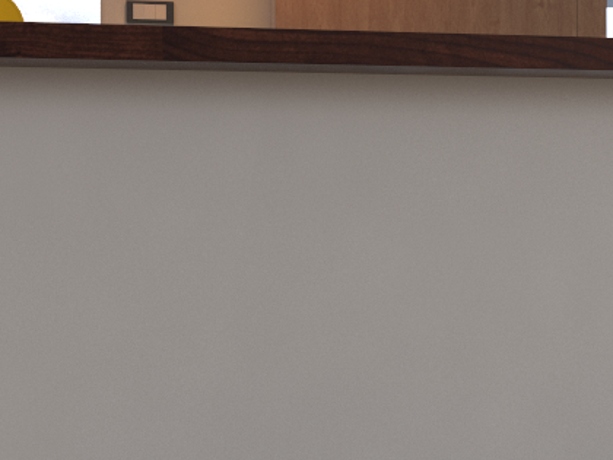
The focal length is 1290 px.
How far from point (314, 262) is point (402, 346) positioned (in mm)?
190

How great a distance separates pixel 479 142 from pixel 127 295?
58 cm

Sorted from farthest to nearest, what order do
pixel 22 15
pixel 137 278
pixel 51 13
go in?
1. pixel 51 13
2. pixel 22 15
3. pixel 137 278

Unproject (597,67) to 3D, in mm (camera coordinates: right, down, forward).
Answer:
(437, -246, 1916)

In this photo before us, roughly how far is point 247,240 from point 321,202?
0.41ft

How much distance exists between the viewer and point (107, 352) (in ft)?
6.58

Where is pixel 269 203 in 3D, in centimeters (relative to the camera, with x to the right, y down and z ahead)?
(-5, -4, 202)

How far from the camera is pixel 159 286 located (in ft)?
6.59

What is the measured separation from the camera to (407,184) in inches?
79.7

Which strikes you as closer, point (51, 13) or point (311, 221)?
point (311, 221)

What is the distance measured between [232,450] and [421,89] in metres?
0.62

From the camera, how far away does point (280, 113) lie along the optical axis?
2.01 meters

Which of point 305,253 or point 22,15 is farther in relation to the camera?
point 22,15

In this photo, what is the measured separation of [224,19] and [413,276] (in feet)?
9.14

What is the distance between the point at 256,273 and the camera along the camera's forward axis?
2018 mm

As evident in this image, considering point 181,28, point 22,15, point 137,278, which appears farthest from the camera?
point 22,15

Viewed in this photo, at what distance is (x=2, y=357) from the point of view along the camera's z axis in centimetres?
200

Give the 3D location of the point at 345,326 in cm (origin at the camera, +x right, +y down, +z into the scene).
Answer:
(6, 15, 202)

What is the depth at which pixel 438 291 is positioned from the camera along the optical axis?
6.67 ft

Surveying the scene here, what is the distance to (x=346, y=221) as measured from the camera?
79.6 inches

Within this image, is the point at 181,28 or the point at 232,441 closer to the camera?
the point at 181,28

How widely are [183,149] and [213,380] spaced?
1.15ft

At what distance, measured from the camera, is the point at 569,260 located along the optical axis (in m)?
2.04
